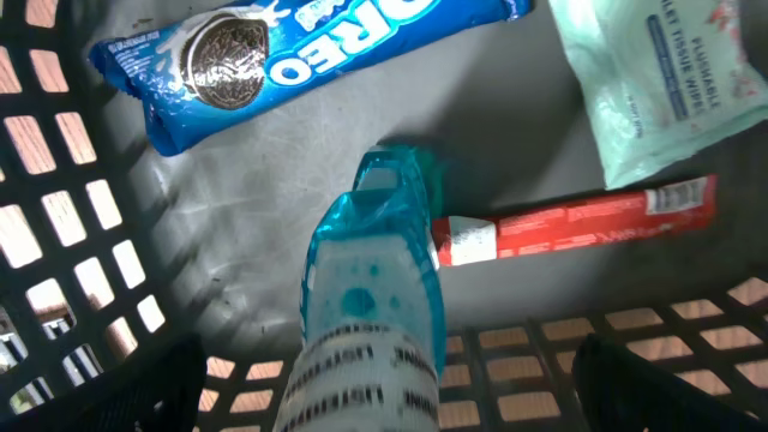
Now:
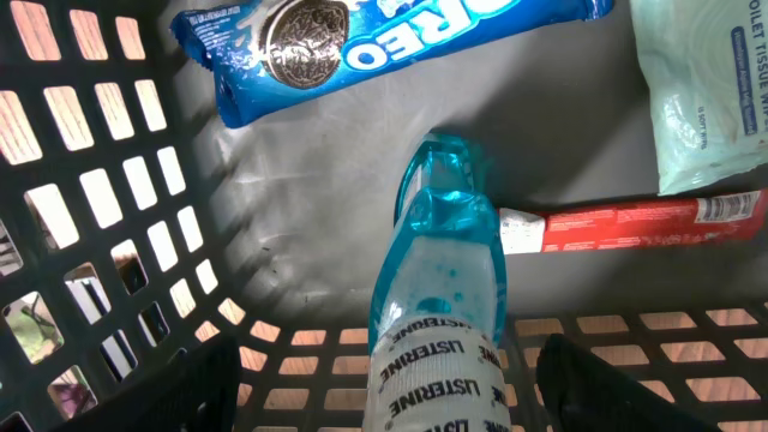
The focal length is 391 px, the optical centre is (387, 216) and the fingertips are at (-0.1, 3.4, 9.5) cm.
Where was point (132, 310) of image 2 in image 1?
[56, 353]
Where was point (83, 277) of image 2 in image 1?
[3, 334]
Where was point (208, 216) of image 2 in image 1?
[150, 250]
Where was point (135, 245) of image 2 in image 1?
[58, 284]
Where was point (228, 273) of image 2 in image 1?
[177, 308]
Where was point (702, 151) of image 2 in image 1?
[639, 140]
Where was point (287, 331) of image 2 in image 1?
[242, 365]
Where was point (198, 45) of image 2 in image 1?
[121, 73]
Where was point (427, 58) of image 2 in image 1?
[354, 69]
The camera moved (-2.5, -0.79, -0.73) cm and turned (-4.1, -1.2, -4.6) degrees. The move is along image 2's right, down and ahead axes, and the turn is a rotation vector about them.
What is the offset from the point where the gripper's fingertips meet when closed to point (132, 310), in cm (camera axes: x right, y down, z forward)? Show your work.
Match in image 1: (56, 353)
Lens distortion: small
With the camera's turn undone = (56, 353) rotated by (4.1, 1.2, 4.6) degrees = (68, 295)
Shift in x = 68 - 132 = -64 px
Pixels from centre = 68 - 387 = -319 px
Depth = (focal length · move right - pixels from centre · move ahead) / shift = (391 · (-2.5) - (-319) · (-0.73)) / (-64) = (-977.5 - 232.87) / (-64) = -1210.37 / (-64) = 18.9 cm
Right of the camera ≈ -12.5 cm
Down from the camera ≈ 4.6 cm
From the fingertips = (right, down, depth) - fingertips = (-12.5, 4.6, 18.9) - (-0.1, 3.4, 9.5) = (-12.4, 1.2, 9.4) cm
Would closing now pinch that exact spot? no
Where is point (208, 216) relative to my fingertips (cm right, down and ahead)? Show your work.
Match in image 1: (150, 250)
Lens distortion: small
With the camera's turn undone = (150, 250) rotated by (4.1, 1.2, 4.6) degrees = (161, 203)
Shift in x = 161 - 208 = -47 px
Pixels from centre = 161 - 387 = -226 px
Depth = (focal length · move right - pixels from centre · move ahead) / shift = (391 · (-2.5) - (-226) · (-0.73)) / (-47) = (-977.5 - 164.98) / (-47) = -1142.48 / (-47) = 24.3 cm
Right of the camera = (x - centre x) · depth / focal length = (208 - 387) · 24.3 / 391 = -11.1 cm
Down from the camera = (y - centre y) · depth / focal length = (216 - 216) · 24.3 / 391 = 0.0 cm
From the fingertips = (right, down, depth) - fingertips = (-11.1, 0.0, 24.3) - (-0.1, 3.4, 9.5) = (-11.0, -3.4, 14.8) cm
Would closing now pinch that exact spot? no
